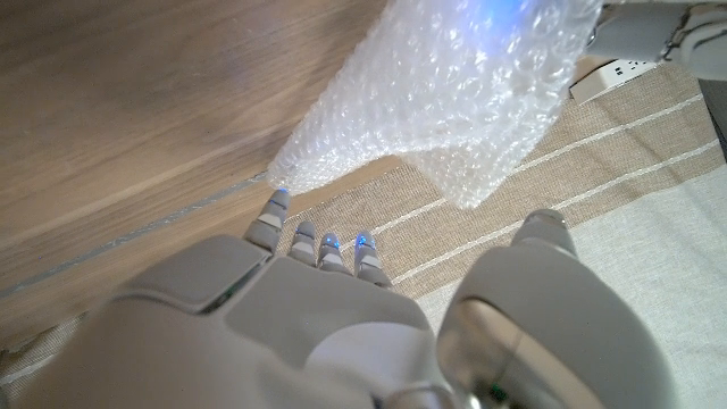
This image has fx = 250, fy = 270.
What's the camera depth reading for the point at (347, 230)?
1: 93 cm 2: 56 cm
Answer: 2
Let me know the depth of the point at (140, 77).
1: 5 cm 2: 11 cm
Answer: 2
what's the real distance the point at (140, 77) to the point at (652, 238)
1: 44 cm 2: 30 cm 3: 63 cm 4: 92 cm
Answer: 4
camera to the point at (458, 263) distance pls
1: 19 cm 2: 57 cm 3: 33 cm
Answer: 2
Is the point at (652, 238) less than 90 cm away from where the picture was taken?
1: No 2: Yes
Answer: 2
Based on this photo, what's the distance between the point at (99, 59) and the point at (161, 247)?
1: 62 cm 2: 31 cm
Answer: 2
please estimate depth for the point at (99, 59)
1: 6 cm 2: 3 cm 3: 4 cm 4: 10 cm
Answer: 4
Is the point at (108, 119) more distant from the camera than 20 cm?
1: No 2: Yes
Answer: 1
